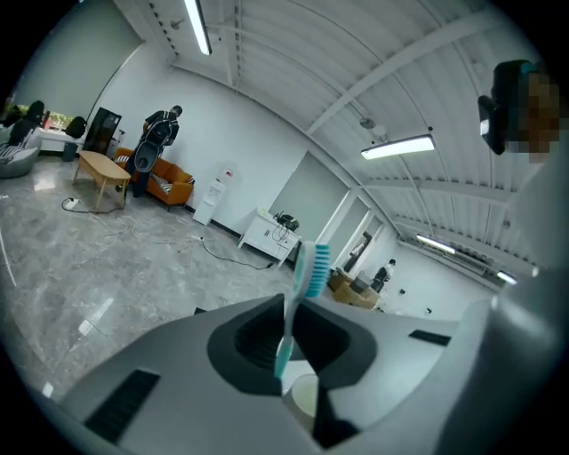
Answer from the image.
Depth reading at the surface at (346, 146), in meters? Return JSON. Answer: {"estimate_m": 2.3}
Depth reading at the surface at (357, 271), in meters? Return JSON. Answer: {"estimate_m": 4.0}
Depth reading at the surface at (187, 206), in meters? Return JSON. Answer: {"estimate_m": 2.4}
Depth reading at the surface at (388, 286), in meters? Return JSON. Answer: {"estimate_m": 3.8}
